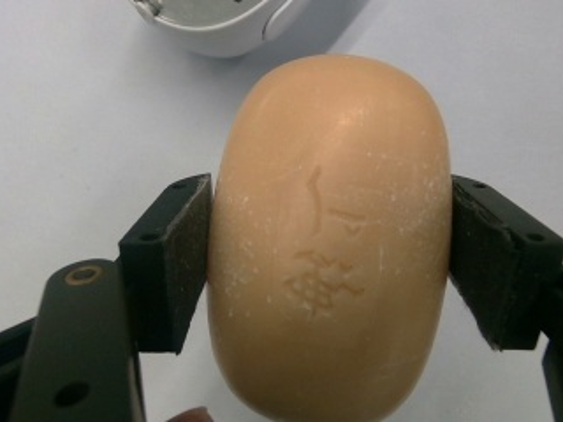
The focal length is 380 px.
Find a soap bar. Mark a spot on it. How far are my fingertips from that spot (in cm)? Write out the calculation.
Where the fingertips would meet: at (317, 194), depth ≈ 10.8 cm
Soap bar: at (329, 224), depth ≈ 8.0 cm
Ahead = object depth - fingertip depth = 8.0 - 10.8 = -2.8 cm
Right of the fingertips ≈ 0.1 cm
Down from the fingertips ≈ 0.7 cm
Total distance = √(ahead² + right² + down²) = √((-2.8)² + 0.1² + 0.7²) = 2.9 cm
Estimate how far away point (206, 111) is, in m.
0.199
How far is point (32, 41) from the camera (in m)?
0.206
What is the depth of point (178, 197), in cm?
9.1
